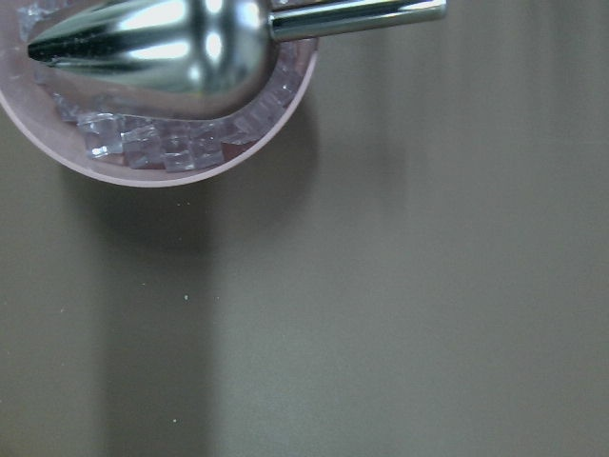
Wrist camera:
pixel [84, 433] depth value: 34.7 centimeters
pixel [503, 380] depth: 35.6 centimeters
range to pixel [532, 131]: 35.6 centimeters
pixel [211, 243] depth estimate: 35.0 centimeters
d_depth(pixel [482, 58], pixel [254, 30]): 11.3 centimeters
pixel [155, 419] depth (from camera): 34.9 centimeters
